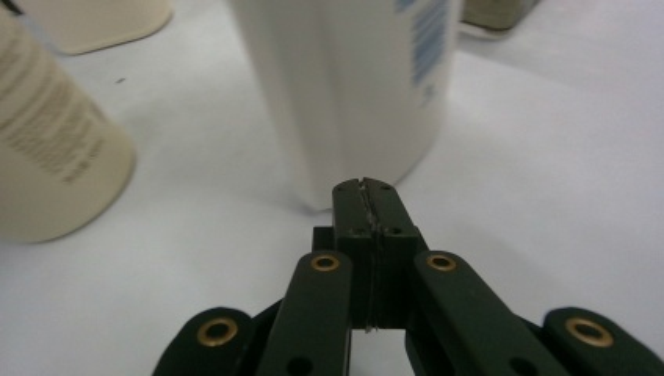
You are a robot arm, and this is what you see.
the depth at point (x=404, y=80)?
A. 11.8 centimetres
B. 24.7 centimetres
A

Could you figure out which of point (x=52, y=72) and point (x=625, y=325) is farther away?
A. point (x=625, y=325)
B. point (x=52, y=72)
B

I'm trying to figure out how much farther back point (x=636, y=99) is than point (x=483, y=343). Any idea?
A. 23.5 centimetres
B. 11.5 centimetres
C. 5.7 centimetres
D. 48.0 centimetres
B

